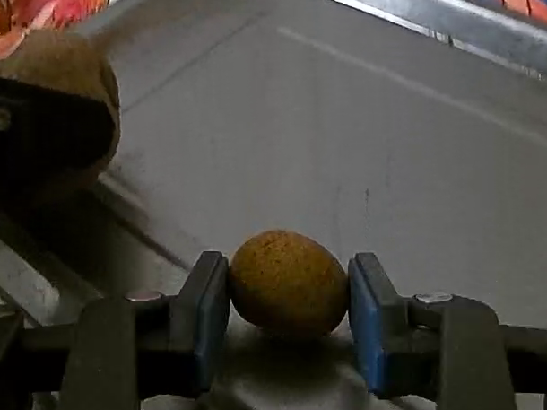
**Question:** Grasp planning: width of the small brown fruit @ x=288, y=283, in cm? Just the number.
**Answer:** 2.7

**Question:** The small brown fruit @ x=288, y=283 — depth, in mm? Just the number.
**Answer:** 137

